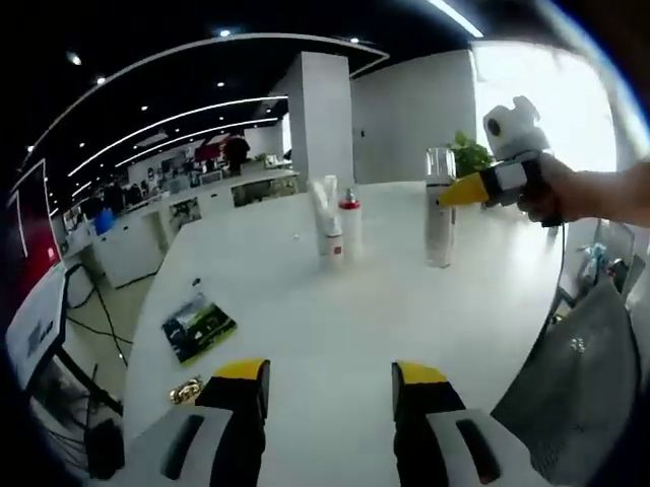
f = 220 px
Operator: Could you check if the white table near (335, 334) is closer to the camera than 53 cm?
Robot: Yep
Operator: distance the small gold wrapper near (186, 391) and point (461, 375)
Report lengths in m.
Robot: 0.366 m
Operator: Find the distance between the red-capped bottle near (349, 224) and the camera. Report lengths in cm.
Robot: 42.7 cm
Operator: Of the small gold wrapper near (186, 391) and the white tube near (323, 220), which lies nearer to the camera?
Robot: The small gold wrapper
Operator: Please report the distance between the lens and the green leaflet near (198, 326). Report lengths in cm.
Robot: 31.2 cm
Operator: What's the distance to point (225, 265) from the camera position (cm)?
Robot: 49.6 cm
